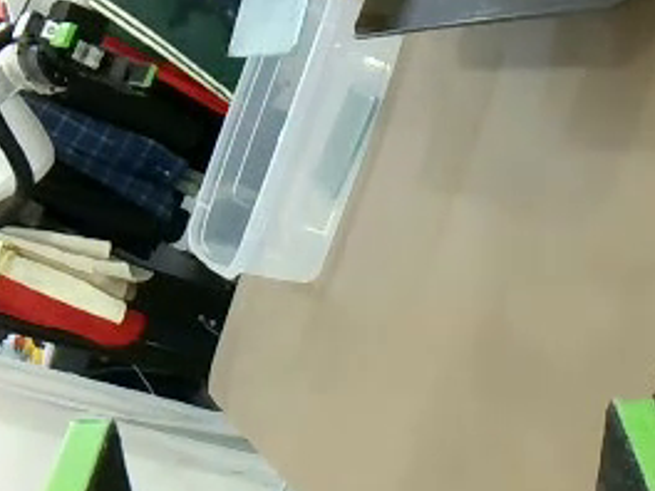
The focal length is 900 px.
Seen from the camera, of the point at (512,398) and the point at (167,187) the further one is the point at (167,187).
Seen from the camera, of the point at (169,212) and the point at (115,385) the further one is the point at (115,385).
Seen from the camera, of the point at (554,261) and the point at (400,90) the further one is the point at (400,90).
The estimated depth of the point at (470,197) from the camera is 74.1cm.
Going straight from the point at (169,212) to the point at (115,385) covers 75.0cm.
